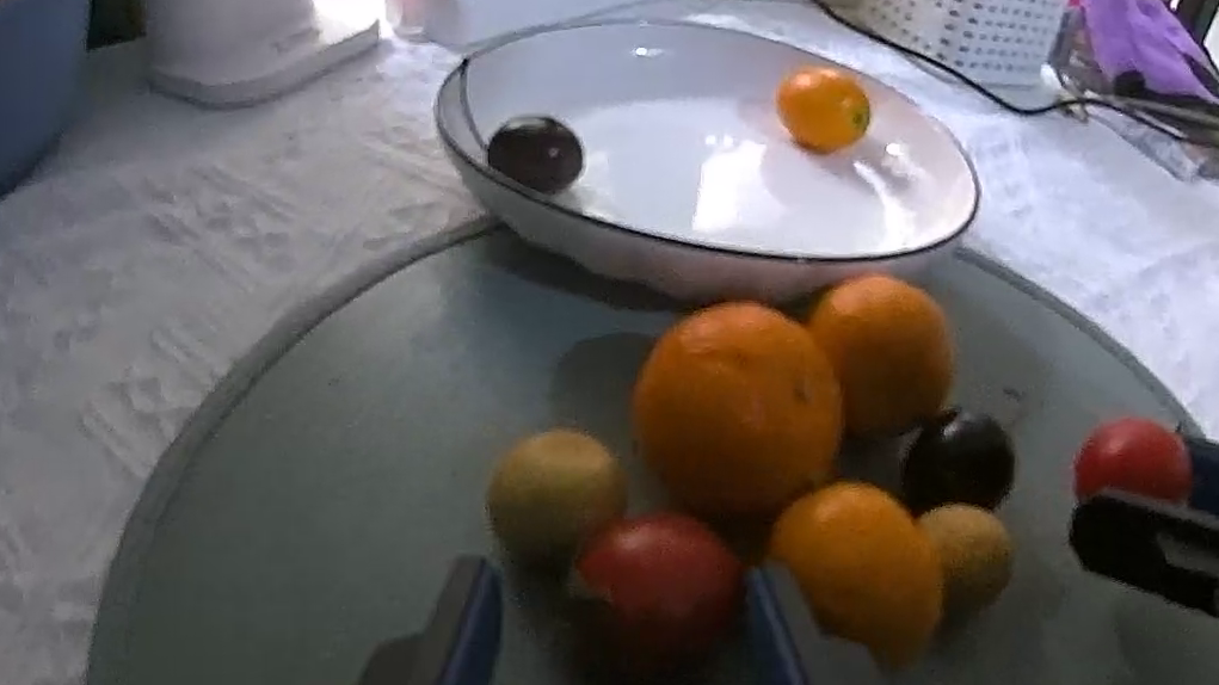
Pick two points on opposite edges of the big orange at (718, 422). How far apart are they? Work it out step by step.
Physical size ≈ 4.1 cm
Endpoints: (650, 467), (824, 355)
Size in the image = √((824 − 650)² + (467 − 355)²) = 207 px
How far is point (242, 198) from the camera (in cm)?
21.7
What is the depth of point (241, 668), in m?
0.120
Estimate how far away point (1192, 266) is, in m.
0.264
